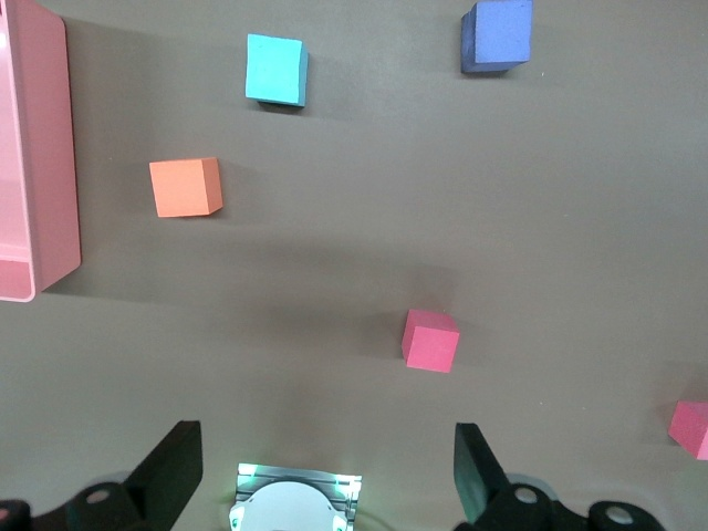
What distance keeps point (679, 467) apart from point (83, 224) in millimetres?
967

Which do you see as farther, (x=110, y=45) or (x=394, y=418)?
(x=394, y=418)

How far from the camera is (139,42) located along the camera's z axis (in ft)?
1.616

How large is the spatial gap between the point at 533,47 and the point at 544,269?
280mm

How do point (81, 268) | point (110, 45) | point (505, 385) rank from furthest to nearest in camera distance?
point (505, 385) → point (81, 268) → point (110, 45)

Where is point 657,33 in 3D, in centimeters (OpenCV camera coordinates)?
(35.5, -28.0, 50.4)

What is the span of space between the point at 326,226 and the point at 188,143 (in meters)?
0.198

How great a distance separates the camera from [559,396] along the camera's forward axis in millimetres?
646

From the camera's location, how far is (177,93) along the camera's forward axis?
51.0 cm

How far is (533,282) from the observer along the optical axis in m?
0.592

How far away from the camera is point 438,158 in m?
0.540

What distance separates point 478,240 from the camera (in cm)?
57.2

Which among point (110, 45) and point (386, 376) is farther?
point (386, 376)

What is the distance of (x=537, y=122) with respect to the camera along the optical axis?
53.0 centimetres

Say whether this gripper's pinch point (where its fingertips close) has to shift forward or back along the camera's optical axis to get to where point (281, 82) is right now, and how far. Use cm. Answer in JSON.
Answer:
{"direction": "forward", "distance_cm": 28.8}

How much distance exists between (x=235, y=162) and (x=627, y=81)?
0.492m

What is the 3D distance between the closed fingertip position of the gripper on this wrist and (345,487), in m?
0.594

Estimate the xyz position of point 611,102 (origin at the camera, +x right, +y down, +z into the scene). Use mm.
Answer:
(314, -208, 525)

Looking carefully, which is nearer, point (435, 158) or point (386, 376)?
point (435, 158)

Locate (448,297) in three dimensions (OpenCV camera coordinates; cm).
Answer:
(12.6, 3.7, 59.4)

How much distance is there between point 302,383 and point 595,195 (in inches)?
18.83

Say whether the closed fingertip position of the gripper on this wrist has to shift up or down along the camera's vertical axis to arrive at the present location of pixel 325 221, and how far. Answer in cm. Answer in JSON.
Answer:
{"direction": "up", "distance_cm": 12.5}

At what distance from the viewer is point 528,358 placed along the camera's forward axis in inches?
24.65

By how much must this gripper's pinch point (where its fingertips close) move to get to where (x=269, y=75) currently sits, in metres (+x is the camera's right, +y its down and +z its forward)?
(-0.083, -0.267, 0.285)

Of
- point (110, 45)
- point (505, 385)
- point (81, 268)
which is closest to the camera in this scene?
point (110, 45)

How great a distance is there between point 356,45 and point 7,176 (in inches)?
18.16

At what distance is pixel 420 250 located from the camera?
1.883 ft
